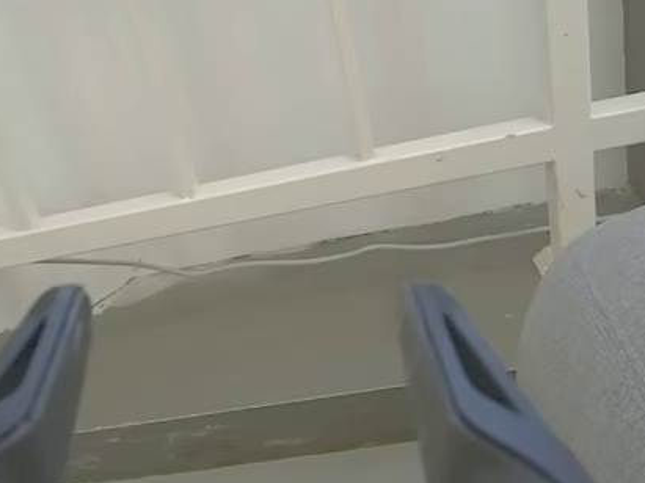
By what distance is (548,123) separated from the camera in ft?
2.582

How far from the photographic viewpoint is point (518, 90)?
1.015 meters

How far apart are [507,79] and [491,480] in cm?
98.1

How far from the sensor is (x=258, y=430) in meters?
0.785

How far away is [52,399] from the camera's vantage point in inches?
3.32

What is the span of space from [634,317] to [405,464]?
40.8 centimetres

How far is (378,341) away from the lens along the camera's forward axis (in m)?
0.829

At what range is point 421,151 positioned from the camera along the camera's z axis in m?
0.796

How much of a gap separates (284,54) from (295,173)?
0.799 feet

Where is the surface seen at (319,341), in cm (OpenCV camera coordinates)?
(-0.4, 11.1, 85.2)

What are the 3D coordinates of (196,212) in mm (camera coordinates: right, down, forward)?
(-134, -30, 815)

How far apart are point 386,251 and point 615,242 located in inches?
21.16

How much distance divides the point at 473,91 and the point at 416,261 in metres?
0.237

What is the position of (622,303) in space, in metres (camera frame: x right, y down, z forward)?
(0.152, 0.032, 0.416)

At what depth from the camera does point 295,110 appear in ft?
3.360

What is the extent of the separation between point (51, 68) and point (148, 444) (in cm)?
51.6

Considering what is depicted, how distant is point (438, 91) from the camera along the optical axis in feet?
3.337

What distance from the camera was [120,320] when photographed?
0.977m
